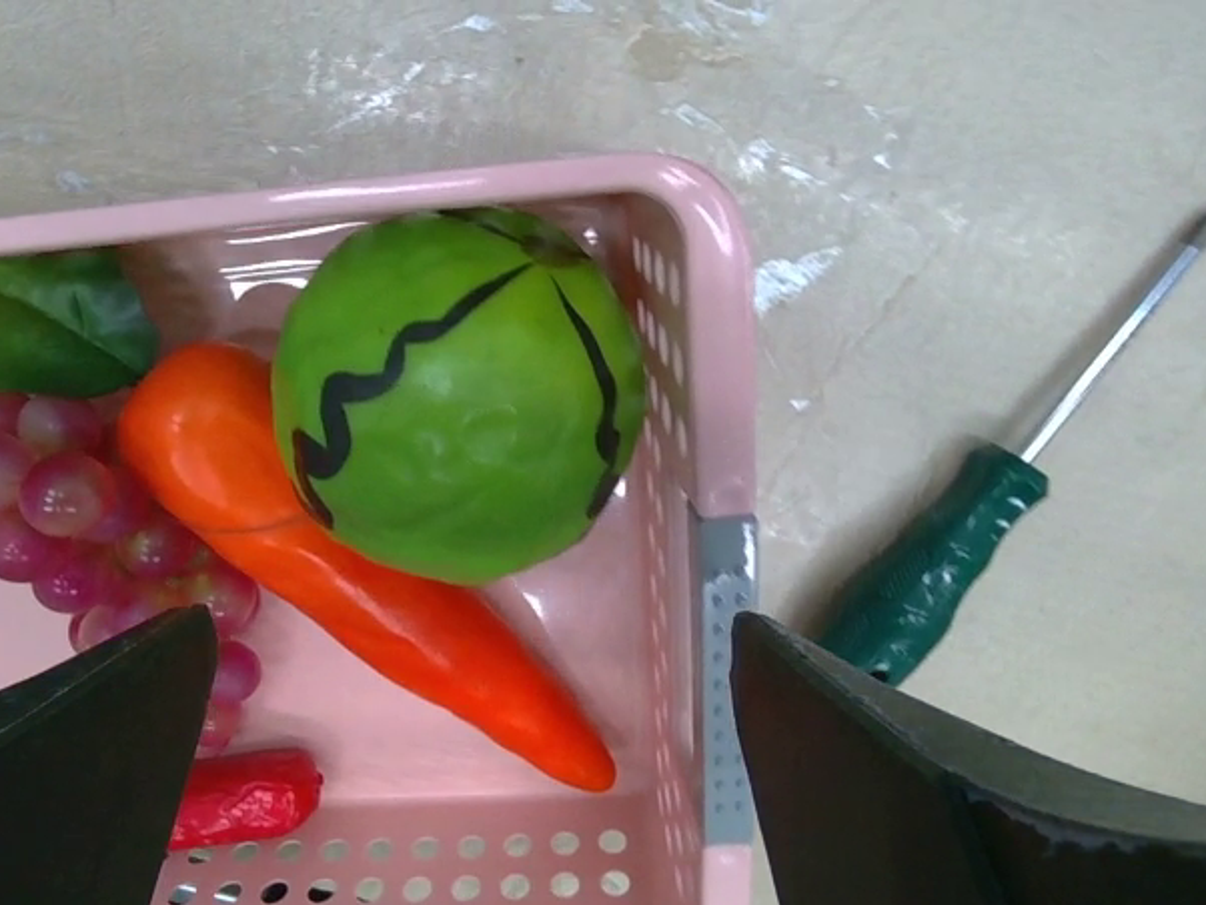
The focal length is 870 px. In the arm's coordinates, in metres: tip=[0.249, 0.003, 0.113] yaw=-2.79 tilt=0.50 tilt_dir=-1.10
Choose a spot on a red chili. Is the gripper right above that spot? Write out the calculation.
Red chili: at (249, 795)
Going straight down, the gripper lands at: (483, 561)
Gap right in the picture ≈ -0.077 m
Gap up in the picture ≈ -0.108 m
Picture right, in the arm's axes = (cos(yaw), sin(yaw)) = (cos(-2.79), sin(-2.79)) = (-0.939, -0.344)
Picture up, in the arm's axes = (-sin(yaw), cos(yaw)) = (0.344, -0.939)
Move = gap right · picture right + gap up · picture up = -0.077 · (-0.939, -0.344) + (-0.108) · (0.344, -0.939) = (0.035, 0.128) m
Goal = tip + move = (0.249, 0.003) + (0.035, 0.128) = (0.284, 0.131) m
Length of the move = √(0.035² + 0.128²) = 0.133 m
Lined up (within 0.02 m)? 0.133 ≥ 0.02, so no
